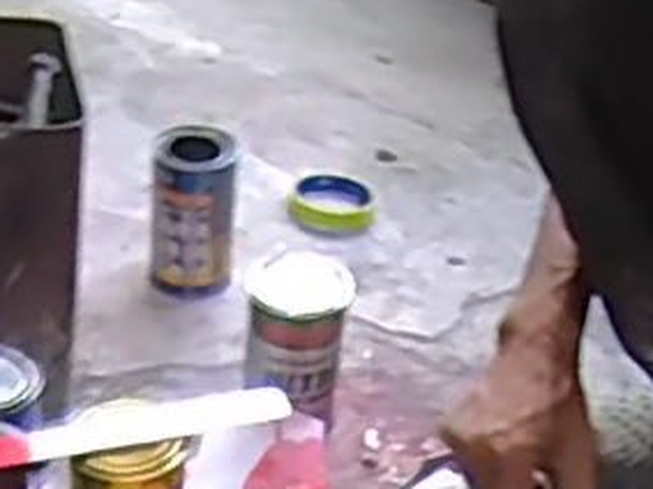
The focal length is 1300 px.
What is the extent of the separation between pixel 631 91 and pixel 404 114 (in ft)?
2.237

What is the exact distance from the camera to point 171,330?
41.60 inches

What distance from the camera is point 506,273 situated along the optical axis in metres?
1.164

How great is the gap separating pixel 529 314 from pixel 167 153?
1.084ft

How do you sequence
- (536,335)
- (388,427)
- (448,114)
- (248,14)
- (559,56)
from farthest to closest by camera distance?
(248,14), (448,114), (388,427), (536,335), (559,56)

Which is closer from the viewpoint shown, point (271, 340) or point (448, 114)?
point (271, 340)

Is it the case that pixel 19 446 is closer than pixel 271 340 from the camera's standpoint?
Yes

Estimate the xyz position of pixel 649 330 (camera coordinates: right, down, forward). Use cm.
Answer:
(20.6, 5.5, 83.3)

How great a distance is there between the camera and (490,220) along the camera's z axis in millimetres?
1241

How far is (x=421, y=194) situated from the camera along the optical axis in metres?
1.272

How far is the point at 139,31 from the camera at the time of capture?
1.516 metres

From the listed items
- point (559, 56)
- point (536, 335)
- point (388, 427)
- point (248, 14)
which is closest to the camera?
point (559, 56)

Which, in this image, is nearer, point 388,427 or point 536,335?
point 536,335

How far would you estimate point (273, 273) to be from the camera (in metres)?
0.913

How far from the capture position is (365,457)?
0.968 metres

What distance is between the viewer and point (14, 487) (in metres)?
0.728

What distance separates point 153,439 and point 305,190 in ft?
1.611

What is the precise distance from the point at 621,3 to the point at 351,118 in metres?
0.703

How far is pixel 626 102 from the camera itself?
75.6 centimetres

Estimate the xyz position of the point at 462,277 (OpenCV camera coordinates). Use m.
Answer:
(0.121, 0.030, 1.161)

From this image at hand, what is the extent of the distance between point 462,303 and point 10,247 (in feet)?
1.391

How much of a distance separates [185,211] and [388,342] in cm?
19.9

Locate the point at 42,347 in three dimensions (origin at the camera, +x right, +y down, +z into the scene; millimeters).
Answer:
(-202, 73, 918)
